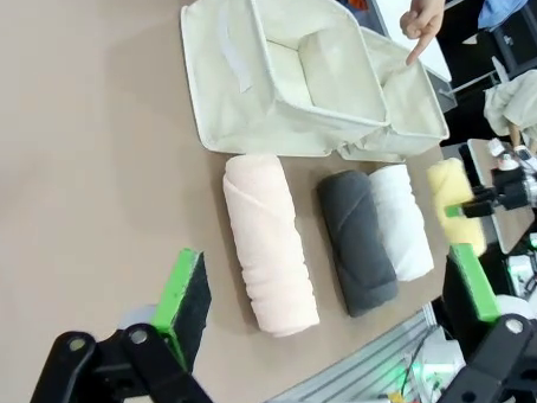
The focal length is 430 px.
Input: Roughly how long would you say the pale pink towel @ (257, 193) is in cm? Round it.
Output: approx. 22 centimetres
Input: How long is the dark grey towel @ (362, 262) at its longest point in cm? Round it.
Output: approx. 21 centimetres
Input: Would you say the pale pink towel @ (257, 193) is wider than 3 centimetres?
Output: yes
